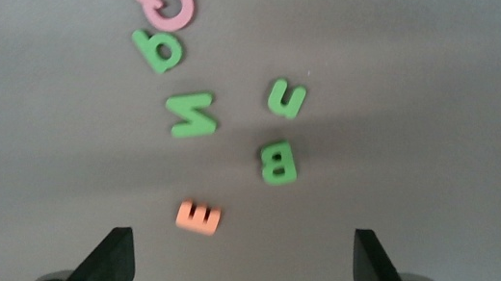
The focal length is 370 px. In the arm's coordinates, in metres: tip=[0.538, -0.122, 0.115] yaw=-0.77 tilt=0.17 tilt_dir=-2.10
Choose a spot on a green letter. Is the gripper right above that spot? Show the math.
Green letter: at (183, 105)
Where the gripper would land: (246, 148)
Error right in the picture ≈ -0.044 m
Error up in the picture ≈ 0.038 m
Picture right, in the arm's axes = (cos(yaw), sin(yaw)) = (cos(-0.77), sin(-0.77)) = (0.718, -0.696)
Picture up, in the arm's axes = (-sin(yaw), cos(yaw)) = (0.696, 0.718)
Move = error right × picture right + error up × picture up = -0.044 × (0.718, -0.696) + 0.038 × (0.696, 0.718) = (-0.005, 0.058) m
Goal = tip + move = (0.538, -0.122) + (-0.005, 0.058) = (0.533, -0.064) m
Length of the move = √((-0.005)² + 0.058²) = 0.058 m
Lined up (within 0.02 m)? 0.058 ≥ 0.02, so no
